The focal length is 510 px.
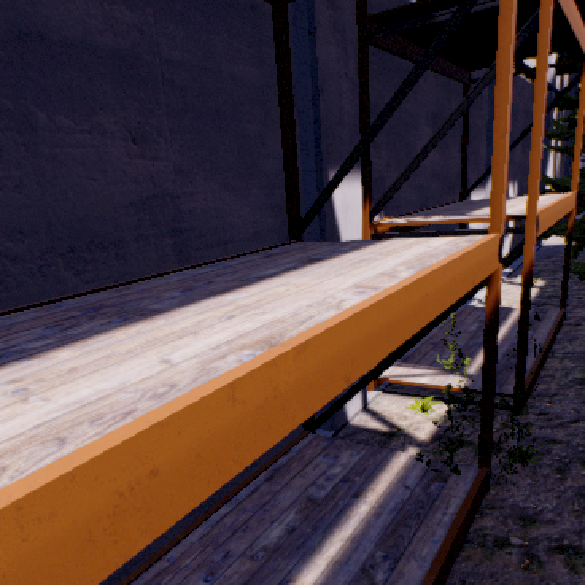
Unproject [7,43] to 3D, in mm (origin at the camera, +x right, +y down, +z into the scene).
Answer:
(-1481, -1259, 2736)

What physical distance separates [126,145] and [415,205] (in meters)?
5.68

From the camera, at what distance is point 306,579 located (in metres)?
3.21

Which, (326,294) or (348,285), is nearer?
(326,294)

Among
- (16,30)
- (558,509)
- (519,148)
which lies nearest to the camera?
(16,30)

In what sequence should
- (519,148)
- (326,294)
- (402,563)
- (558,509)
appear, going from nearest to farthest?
(326,294) < (402,563) < (558,509) < (519,148)

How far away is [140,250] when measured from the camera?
11.5 ft

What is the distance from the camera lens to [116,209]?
333 cm

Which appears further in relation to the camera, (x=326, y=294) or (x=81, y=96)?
(x=81, y=96)

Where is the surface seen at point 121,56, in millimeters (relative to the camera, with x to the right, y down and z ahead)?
(-1089, -1453, 3375)

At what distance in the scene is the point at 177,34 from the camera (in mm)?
3798

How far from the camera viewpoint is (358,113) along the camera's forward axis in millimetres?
5861

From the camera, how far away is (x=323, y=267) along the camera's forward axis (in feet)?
10.6

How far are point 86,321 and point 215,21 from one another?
2902 millimetres

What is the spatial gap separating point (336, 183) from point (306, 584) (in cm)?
327

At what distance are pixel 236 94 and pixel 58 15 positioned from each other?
1617 millimetres

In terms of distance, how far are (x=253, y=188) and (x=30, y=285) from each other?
2284mm

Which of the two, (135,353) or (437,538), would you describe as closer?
(135,353)

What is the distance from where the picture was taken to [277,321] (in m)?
1.94

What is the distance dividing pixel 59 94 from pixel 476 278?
278 cm

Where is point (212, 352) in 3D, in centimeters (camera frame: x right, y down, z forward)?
(-26, 20, 161)

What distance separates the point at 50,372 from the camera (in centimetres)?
152

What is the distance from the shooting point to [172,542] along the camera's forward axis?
362 centimetres
